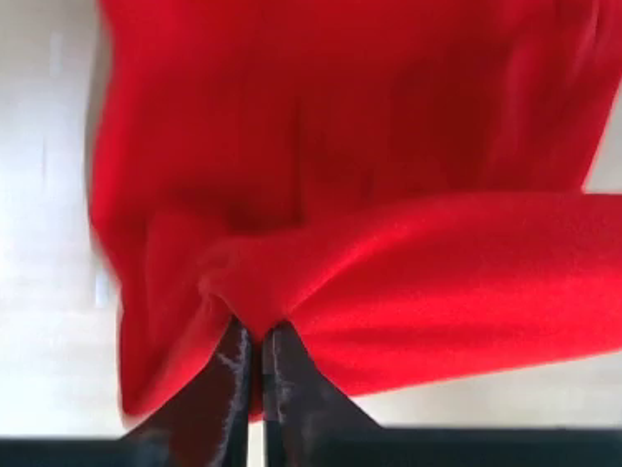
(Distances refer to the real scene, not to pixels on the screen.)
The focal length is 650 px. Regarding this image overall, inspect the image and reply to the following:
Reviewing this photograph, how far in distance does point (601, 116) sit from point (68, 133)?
250mm

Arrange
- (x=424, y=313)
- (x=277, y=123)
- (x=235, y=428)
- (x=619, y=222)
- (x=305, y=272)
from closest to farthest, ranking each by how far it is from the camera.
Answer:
(x=235, y=428) → (x=305, y=272) → (x=424, y=313) → (x=619, y=222) → (x=277, y=123)

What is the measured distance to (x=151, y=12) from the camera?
225 mm

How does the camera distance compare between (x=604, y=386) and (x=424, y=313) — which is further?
(x=604, y=386)

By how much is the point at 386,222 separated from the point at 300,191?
0.395ft

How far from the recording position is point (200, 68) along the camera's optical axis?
0.244 meters

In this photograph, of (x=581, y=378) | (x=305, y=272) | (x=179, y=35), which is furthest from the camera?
(x=581, y=378)

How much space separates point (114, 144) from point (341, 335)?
0.129m

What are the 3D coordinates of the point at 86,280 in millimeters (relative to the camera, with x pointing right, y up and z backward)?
(-96, -20, -272)

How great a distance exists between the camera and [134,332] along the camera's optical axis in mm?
281

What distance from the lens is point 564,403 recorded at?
18.33 inches

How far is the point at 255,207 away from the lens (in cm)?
27.3

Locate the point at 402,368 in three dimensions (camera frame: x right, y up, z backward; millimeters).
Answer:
(26, -38, -185)

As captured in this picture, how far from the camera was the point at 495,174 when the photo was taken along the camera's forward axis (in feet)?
0.995

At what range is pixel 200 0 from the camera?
0.762 feet

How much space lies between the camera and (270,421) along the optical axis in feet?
0.284

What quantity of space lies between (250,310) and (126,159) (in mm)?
132

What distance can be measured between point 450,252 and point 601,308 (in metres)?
0.063

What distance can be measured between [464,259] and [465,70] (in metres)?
0.138

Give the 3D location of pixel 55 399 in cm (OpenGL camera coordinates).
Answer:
(-11.9, -7.7, -29.3)

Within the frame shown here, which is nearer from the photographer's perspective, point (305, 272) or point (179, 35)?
point (305, 272)

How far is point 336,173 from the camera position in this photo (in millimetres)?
283

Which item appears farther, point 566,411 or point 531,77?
point 566,411
